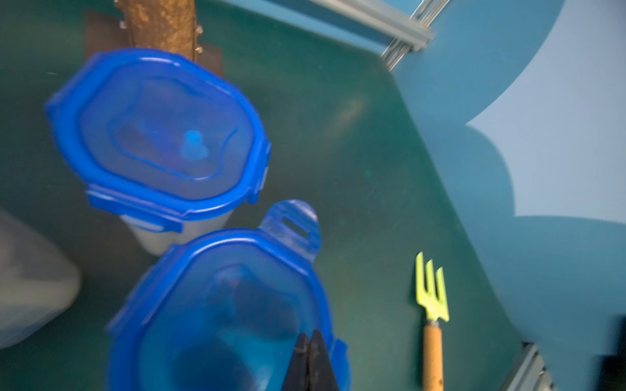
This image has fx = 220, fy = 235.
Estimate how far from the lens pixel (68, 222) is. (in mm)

179 mm

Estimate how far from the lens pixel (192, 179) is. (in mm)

97 mm

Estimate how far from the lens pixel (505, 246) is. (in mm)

447 mm

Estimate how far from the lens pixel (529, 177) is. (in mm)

409 mm

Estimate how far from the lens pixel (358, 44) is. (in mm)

505 mm

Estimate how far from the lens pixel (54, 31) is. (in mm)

218 mm

